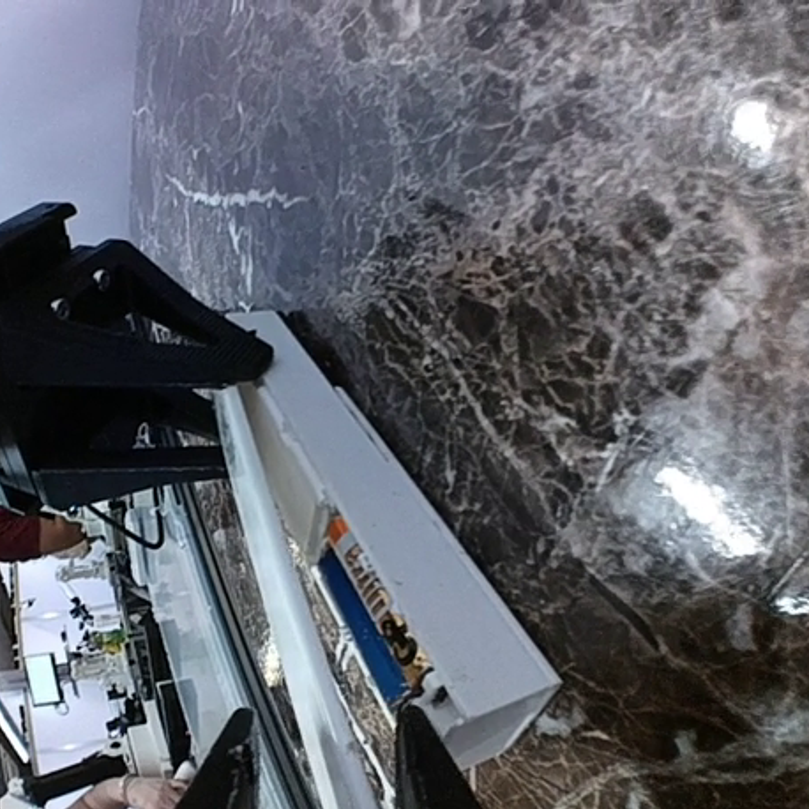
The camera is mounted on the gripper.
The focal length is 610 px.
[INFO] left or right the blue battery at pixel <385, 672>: right
